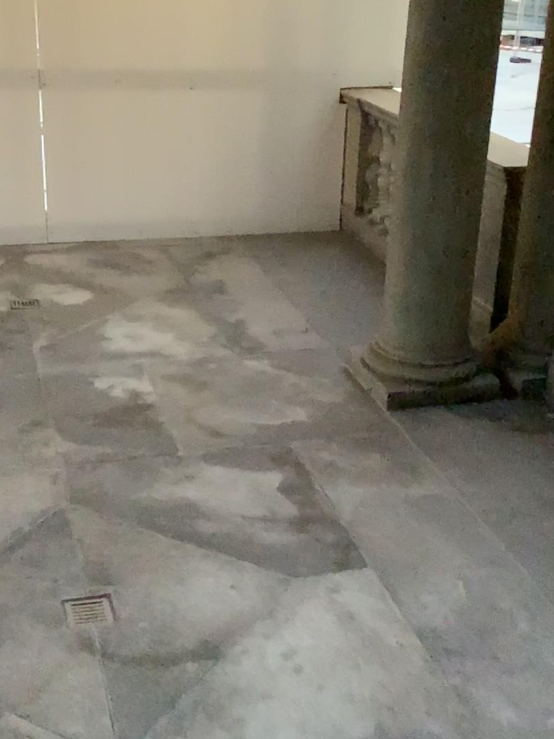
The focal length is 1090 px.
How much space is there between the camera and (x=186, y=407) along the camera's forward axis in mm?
4884

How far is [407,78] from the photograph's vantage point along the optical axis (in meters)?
4.61

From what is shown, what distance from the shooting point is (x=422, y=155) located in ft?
15.4

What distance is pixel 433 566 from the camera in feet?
12.6

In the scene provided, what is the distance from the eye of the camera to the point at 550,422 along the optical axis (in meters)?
4.93

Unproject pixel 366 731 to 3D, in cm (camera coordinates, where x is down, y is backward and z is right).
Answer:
(100, -305, 25)

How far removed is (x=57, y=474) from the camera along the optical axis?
433 centimetres

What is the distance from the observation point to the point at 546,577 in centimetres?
378

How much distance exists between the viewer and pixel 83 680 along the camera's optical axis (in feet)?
10.5

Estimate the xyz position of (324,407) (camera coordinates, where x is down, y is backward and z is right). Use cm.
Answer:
(17, -495, 22)

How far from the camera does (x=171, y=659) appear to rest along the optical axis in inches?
131

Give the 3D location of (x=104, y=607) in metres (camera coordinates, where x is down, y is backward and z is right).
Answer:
(0.77, -3.55, -0.56)
